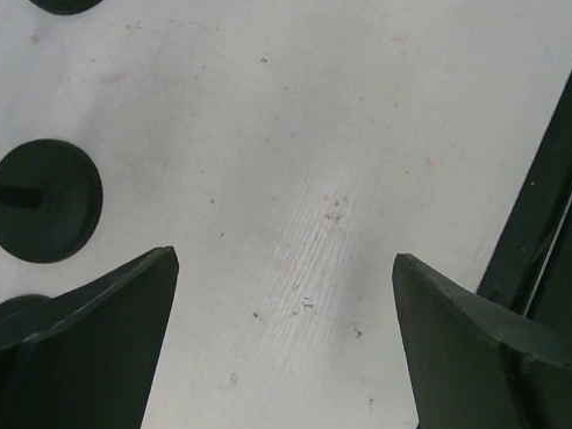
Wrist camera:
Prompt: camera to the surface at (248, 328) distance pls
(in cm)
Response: about 36.2 cm

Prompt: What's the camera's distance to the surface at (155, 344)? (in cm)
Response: about 13.5 cm

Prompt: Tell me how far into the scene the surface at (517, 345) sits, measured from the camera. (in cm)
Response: about 7.4 cm

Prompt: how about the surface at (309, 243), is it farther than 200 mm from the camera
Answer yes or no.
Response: yes

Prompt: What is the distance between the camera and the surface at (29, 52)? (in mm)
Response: about 429 mm

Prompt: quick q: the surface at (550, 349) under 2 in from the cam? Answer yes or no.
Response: no

